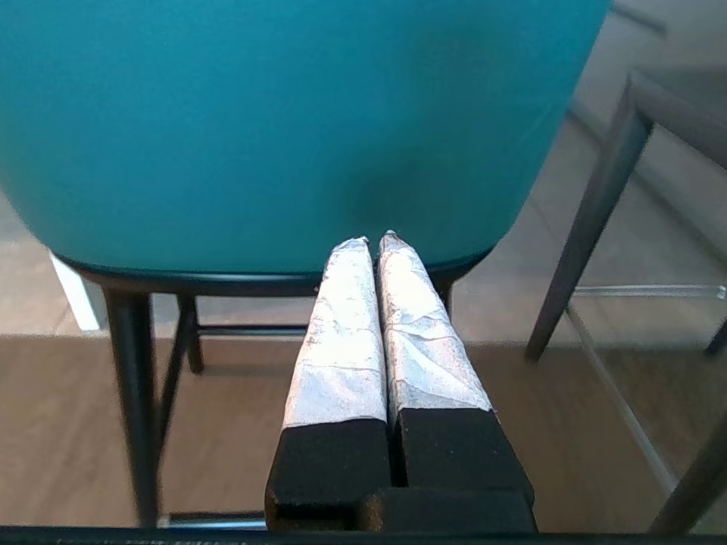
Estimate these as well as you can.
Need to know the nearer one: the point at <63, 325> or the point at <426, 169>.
Depth-wise, of the point at <63, 325> and the point at <426, 169>, the nearer is the point at <426, 169>.

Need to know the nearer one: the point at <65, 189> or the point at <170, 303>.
Depth-wise, of the point at <65, 189> and the point at <170, 303>, the nearer is the point at <65, 189>.

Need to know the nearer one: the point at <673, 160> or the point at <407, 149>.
Depth-wise, of the point at <673, 160> and the point at <407, 149>, the nearer is the point at <407, 149>.

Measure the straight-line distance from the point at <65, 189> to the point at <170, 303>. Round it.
A string stretched from the point at <65, 189> to the point at <170, 303> would measure 87cm.

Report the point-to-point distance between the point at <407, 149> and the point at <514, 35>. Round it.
The real-world distance between the point at <407, 149> and the point at <514, 35> is approximately 7cm.

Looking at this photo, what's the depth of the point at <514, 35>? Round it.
The camera depth at the point at <514, 35> is 22cm.

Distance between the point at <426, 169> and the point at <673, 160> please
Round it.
Measured in 3D, the distance from the point at <426, 169> to the point at <673, 160> is 152cm.

